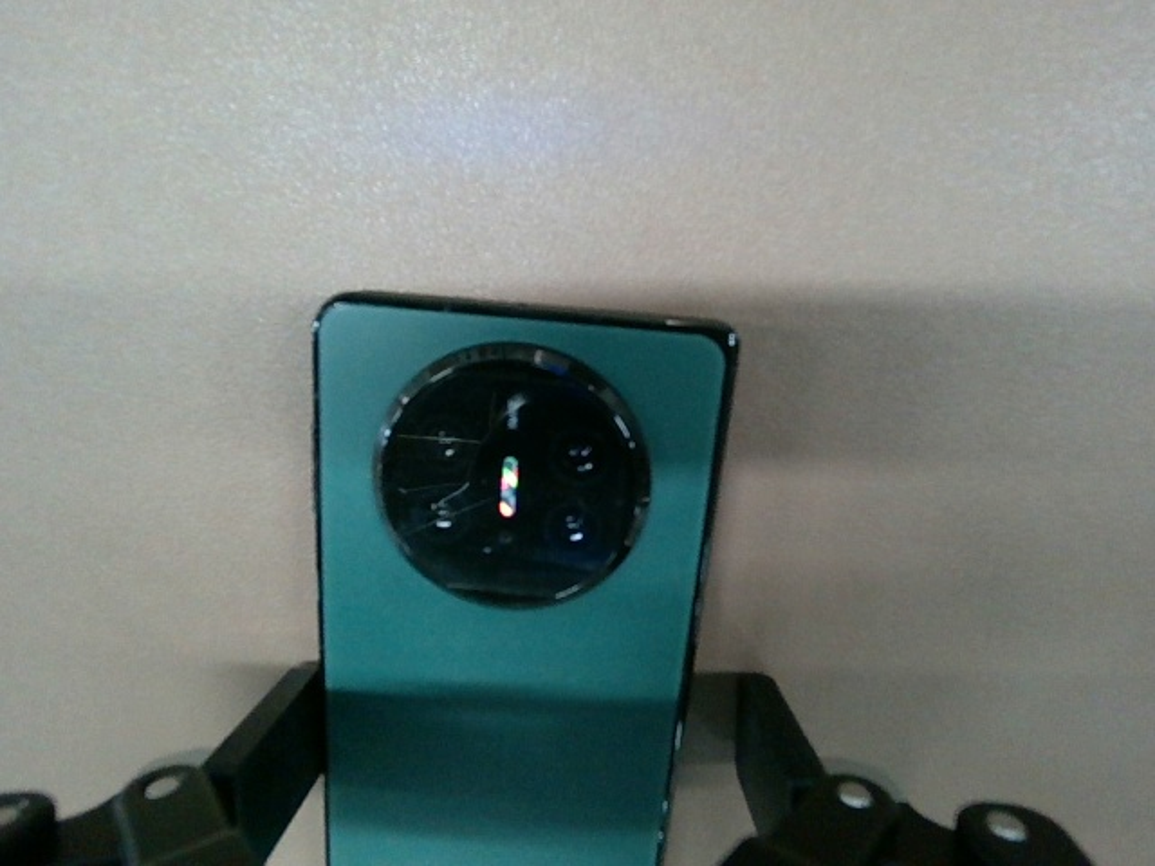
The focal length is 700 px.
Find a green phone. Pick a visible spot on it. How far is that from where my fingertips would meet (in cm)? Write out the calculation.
Where the fingertips would meet: at (535, 690), depth ≈ 16.4 cm
Green phone: at (515, 596), depth ≈ 12.3 cm
Forward = object depth - fingertip depth = 12.3 - 16.4 = -4.1 cm
Right of the fingertips ≈ -0.1 cm
Down from the fingertips ≈ -3.1 cm
Distance = √(forward² + right² + down²) = √((-4.1)² + (-0.1)² + (-3.1)²) = 5.1 cm
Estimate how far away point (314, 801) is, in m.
0.156
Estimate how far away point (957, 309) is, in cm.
12.4
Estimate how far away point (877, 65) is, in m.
0.114
